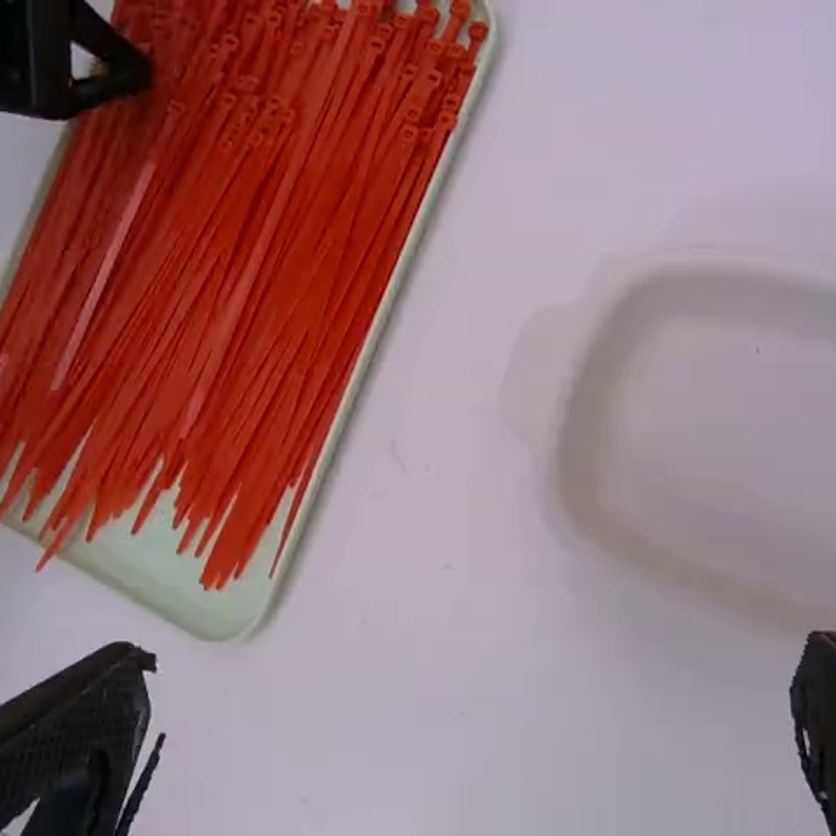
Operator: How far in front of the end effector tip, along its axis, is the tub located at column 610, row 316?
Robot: 21.1cm
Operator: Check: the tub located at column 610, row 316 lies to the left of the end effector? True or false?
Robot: False
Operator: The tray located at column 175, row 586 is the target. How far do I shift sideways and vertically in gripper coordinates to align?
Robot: 16.3cm to the left, 16.8cm down
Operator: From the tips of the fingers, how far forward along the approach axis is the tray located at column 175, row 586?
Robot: 22.5cm
